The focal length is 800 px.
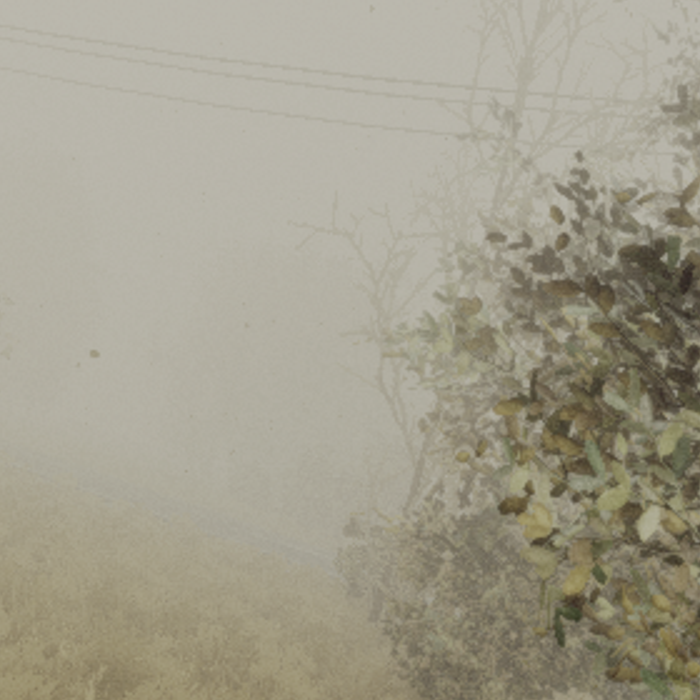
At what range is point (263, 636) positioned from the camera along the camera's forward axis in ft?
35.7

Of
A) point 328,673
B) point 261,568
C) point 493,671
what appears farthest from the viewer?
point 261,568

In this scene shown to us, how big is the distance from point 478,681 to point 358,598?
25.0 ft

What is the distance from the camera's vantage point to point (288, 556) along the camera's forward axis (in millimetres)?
23058

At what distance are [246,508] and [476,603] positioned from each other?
937 inches

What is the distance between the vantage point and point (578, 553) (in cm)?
386

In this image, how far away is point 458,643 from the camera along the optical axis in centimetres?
976

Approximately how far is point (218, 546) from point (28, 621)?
32.8 ft

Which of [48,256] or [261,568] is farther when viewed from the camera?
[48,256]

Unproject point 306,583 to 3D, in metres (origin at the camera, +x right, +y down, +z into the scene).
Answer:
(-1.15, 5.33, 18.58)

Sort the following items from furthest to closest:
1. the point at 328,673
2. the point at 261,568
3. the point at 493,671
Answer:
the point at 261,568 → the point at 328,673 → the point at 493,671

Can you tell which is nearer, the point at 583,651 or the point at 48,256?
the point at 583,651

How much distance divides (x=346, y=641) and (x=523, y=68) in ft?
34.6

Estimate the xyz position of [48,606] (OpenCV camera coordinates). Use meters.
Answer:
(-3.49, 2.91, 8.90)

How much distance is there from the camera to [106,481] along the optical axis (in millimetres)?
26459

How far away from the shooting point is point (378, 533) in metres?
17.6

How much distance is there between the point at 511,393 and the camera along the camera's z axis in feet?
31.5

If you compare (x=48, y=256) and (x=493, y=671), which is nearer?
(x=493, y=671)
